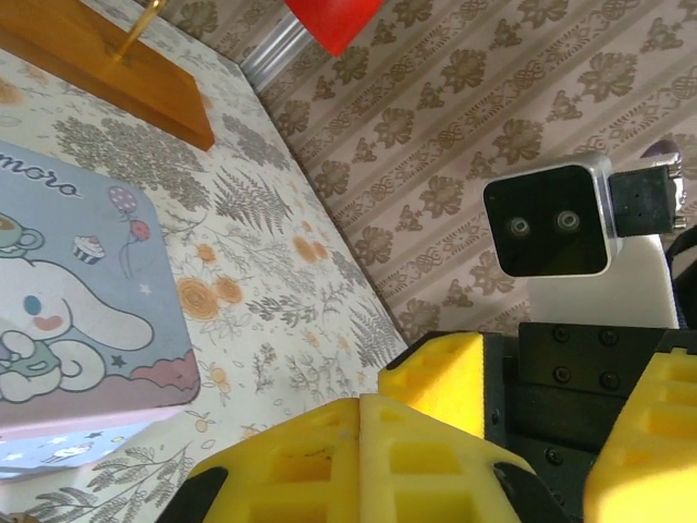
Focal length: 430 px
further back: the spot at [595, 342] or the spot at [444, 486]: The spot at [595, 342].
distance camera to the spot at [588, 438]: 150mm.
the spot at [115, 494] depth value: 210mm.
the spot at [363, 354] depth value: 503mm.
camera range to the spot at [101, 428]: 163mm.
